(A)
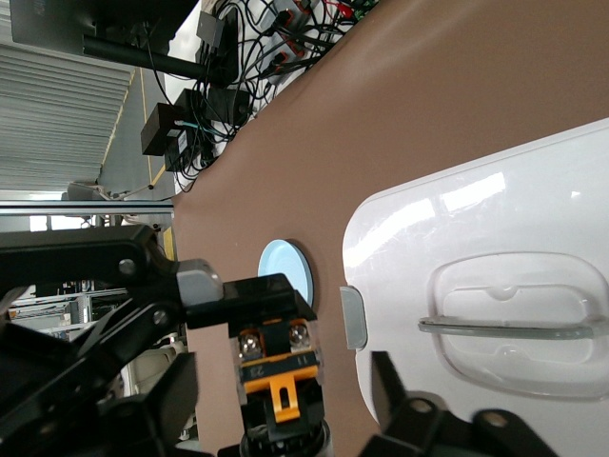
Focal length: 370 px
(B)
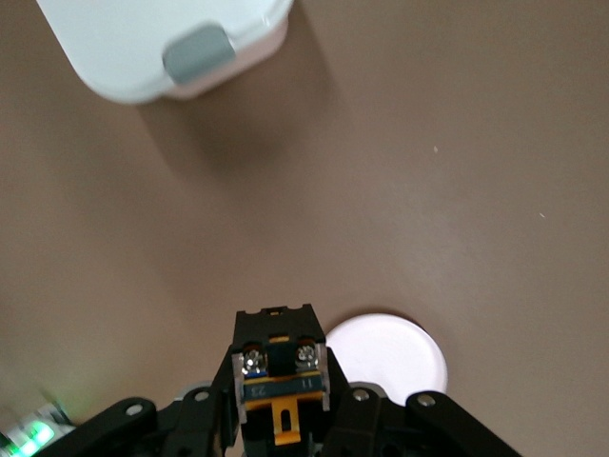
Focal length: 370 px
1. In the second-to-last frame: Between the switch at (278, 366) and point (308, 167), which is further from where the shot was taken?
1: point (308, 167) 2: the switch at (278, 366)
1: point (308, 167)
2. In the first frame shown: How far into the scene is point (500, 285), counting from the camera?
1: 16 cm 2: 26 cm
2: 26 cm
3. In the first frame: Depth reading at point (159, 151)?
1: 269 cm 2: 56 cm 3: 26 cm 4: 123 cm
4: 123 cm
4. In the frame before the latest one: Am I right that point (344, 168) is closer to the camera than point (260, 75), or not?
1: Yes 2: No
1: Yes
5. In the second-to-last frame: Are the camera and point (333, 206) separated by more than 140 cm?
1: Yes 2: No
2: No
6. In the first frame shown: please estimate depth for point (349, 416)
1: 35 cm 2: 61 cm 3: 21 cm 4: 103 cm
2: 61 cm
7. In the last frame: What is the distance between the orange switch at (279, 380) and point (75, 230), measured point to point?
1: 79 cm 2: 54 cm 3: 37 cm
2: 54 cm
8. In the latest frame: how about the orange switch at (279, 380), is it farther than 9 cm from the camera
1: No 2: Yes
2: Yes
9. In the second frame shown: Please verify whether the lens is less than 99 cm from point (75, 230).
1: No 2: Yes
2: Yes
